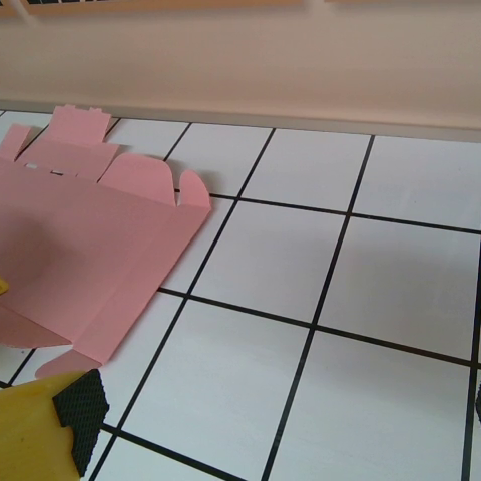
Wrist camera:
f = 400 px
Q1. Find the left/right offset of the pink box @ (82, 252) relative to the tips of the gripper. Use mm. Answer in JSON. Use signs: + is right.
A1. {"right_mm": -178}

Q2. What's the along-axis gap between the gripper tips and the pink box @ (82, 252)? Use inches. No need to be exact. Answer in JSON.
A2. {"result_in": 9}

